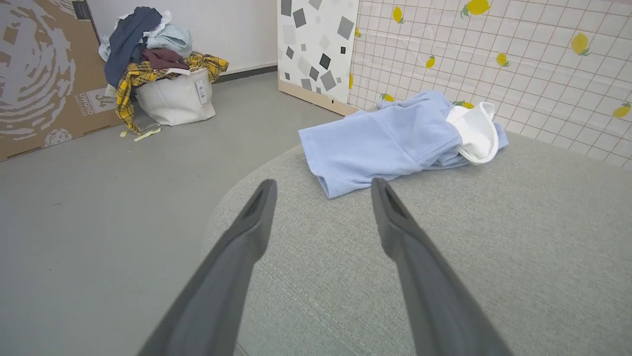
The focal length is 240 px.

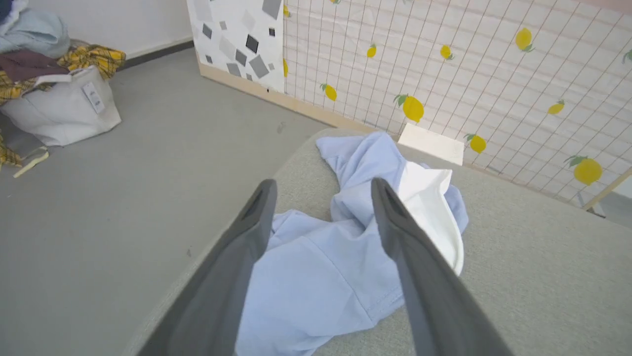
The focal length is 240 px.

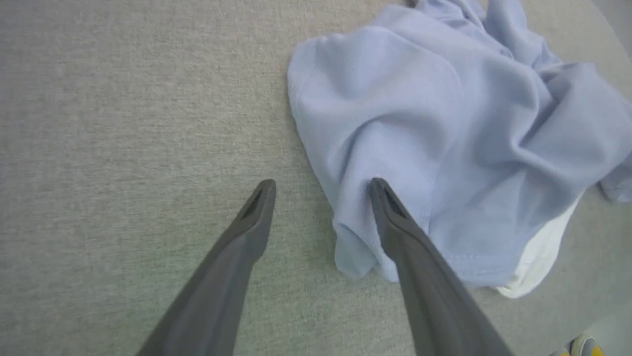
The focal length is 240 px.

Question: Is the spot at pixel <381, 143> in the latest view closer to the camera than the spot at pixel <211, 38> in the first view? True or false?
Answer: True.

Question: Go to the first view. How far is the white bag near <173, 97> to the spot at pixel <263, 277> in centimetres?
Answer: Approximately 117.0 centimetres.

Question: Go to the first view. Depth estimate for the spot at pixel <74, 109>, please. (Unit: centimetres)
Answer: Approximately 108.0 centimetres.

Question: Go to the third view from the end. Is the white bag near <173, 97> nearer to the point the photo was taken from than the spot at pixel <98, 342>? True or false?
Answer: False.

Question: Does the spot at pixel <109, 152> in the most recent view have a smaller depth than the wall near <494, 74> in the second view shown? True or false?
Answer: True.

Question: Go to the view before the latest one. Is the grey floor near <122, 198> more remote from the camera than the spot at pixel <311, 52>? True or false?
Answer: False.

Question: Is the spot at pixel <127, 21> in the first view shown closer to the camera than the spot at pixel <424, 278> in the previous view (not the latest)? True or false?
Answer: False.

